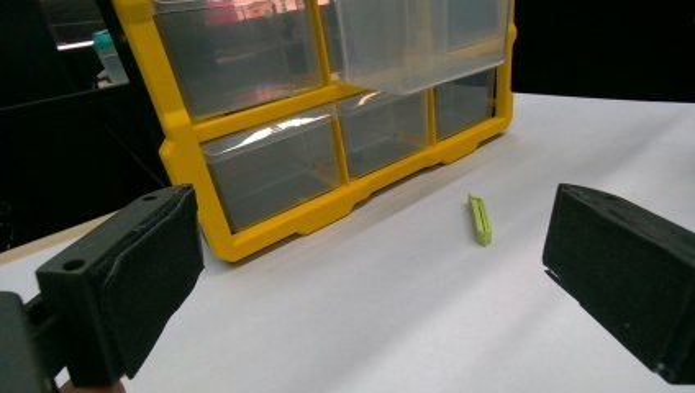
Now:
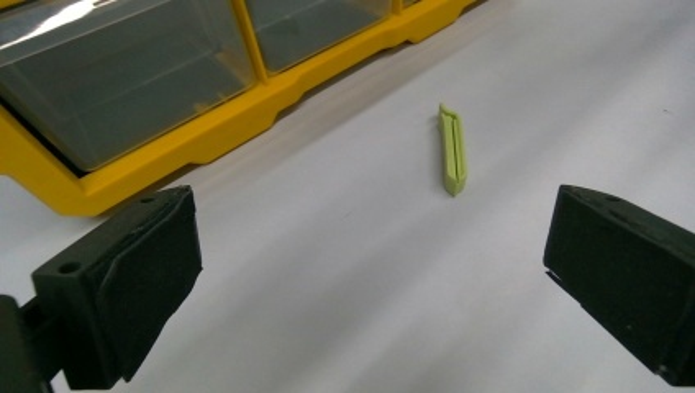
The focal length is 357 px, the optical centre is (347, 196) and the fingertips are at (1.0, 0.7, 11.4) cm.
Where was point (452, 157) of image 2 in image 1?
[479, 220]
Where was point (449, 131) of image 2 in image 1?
[476, 207]
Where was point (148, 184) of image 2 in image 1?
[267, 244]
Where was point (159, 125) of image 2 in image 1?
[279, 207]
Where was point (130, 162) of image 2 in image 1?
[260, 228]
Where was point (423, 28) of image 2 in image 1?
[451, 154]
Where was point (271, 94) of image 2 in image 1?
[351, 190]
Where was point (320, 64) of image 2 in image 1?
[383, 174]
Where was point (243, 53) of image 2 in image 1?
[334, 166]
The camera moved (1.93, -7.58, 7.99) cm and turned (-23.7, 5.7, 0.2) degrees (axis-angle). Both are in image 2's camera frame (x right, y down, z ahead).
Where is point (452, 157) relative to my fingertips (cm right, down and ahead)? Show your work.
Same point in image 1: (479, 220)
Lens distortion: small
Corrected for the turn = (479, 220) rotated by (23.7, -5.7, -0.2) degrees = (446, 68)
Disparity in y = 68 - 157 = -89 px
Pixels from centre = 68 - 196 = -128 px
Depth = (focal length * move down - pixels from centre * move ahead) / disparity = (357 * (-7.58) - (-128) * 7.99) / (-89) = (-2706.06 - (-1022.72)) / (-89) = -1683.34 / (-89) = 18.9 cm
Right of the camera = (x - centre x) * depth / focal length = (452 - 347) * 18.9 / 357 = 5.6 cm
Down from the camera = (y - centre y) * depth / focal length = (157 - 196) * 18.9 / 357 = -2.1 cm
Offset = (right, down, depth) - fingertips = (5.6, -2.1, 18.9) - (1.0, 0.7, 11.4) = (4.6, -2.8, 7.5) cm
Is that point where the fingertips would close? no
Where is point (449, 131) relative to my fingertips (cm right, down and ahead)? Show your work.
Same point in image 1: (476, 207)
Lens distortion: small
Corrected for the turn = (476, 207) rotated by (23.7, -5.7, -0.2) degrees = (445, 54)
Disparity in y = 54 - 131 = -77 px
Pixels from centre = 54 - 196 = -142 px
Depth = (focal length * move down - pixels from centre * move ahead) / disparity = (357 * (-7.58) - (-142) * 7.99) / (-77) = (-2706.06 - (-1134.58)) / (-77) = -1571.48 / (-77) = 20.4 cm
Right of the camera = (x - centre x) * depth / focal length = (449 - 347) * 20.4 / 357 = 5.8 cm
Down from the camera = (y - centre y) * depth / focal length = (131 - 196) * 20.4 / 357 = -3.7 cm
Offset = (right, down, depth) - fingertips = (5.8, -3.7, 20.4) - (1.0, 0.7, 11.4) = (4.8, -4.4, 9.0) cm
Is that point where the fingertips would close? no
